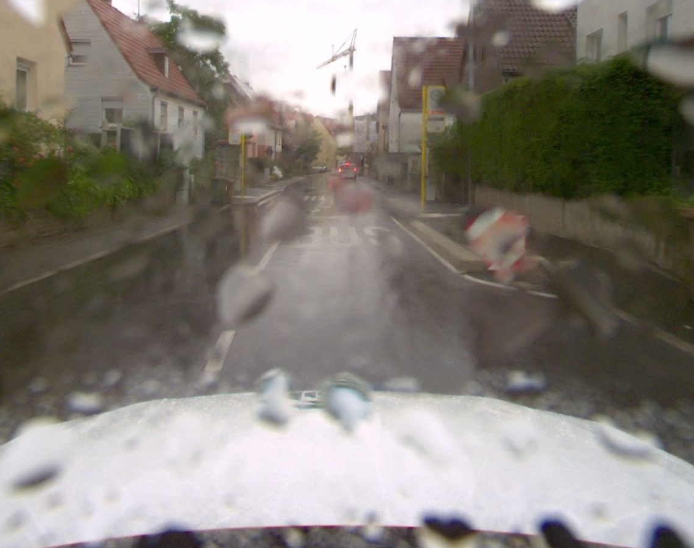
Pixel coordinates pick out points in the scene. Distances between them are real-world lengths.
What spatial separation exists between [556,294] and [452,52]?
36.7m

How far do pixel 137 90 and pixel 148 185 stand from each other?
27.4 feet

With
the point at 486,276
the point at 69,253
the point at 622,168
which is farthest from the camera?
the point at 69,253

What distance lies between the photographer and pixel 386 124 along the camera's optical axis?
169ft

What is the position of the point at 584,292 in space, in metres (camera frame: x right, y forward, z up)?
(2.99, 7.93, -0.17)

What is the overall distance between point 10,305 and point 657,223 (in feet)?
34.4

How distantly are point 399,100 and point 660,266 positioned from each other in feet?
105

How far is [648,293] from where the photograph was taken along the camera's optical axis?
787cm

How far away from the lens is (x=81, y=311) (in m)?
14.5

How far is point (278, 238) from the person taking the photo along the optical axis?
12.7m

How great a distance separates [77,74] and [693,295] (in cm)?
2386

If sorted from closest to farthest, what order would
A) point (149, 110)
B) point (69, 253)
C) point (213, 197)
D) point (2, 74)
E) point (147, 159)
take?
1. point (69, 253)
2. point (2, 74)
3. point (147, 159)
4. point (213, 197)
5. point (149, 110)

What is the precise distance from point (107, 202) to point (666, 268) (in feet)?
39.3

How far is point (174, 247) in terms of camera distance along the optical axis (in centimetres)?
2046

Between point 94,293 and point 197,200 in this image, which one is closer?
point 94,293

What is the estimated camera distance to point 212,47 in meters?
34.3

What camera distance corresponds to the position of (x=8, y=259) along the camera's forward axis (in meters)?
9.19

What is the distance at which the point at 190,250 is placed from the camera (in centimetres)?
2162

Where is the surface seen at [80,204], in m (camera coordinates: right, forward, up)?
(-5.97, 12.71, 1.53)

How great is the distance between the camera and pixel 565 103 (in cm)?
1058

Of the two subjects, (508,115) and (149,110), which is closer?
(508,115)

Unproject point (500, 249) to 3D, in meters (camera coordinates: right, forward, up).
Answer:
(2.08, 8.37, 0.38)
